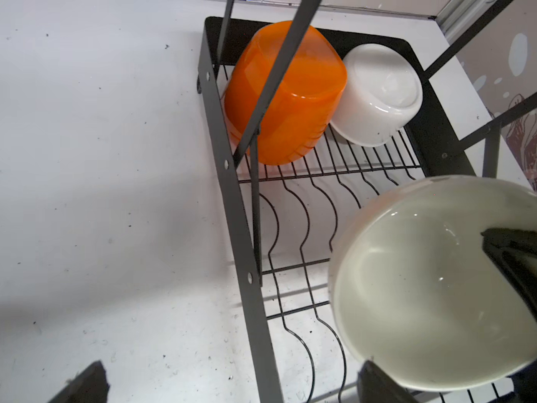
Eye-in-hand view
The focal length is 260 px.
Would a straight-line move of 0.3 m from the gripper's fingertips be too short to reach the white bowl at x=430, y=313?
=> no
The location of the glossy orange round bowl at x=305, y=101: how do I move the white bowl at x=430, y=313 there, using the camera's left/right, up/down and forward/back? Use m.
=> left: 0.068 m, up: 0.153 m, forward: 0.050 m
